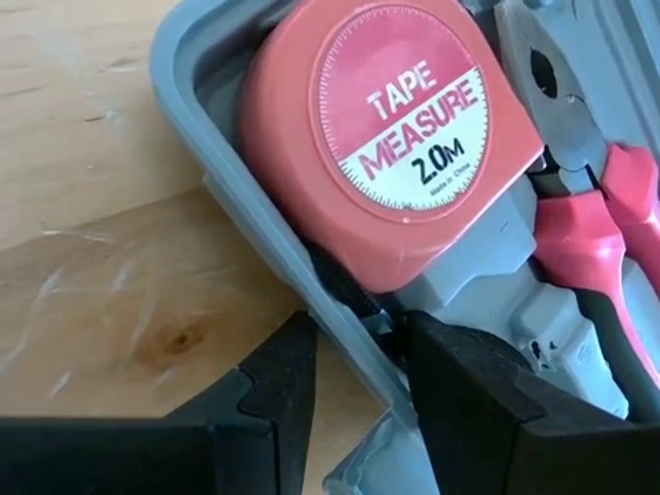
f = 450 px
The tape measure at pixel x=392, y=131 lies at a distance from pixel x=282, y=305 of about 51 millimeters.
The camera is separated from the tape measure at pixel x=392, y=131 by 84 millimeters.
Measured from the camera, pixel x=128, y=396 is 94 millimeters away.
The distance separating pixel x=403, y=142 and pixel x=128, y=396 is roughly 78 millimeters.
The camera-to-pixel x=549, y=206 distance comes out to 118 millimeters.
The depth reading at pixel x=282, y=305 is 111 millimeters.
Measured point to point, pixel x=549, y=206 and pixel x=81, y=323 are 115 millimeters apart.
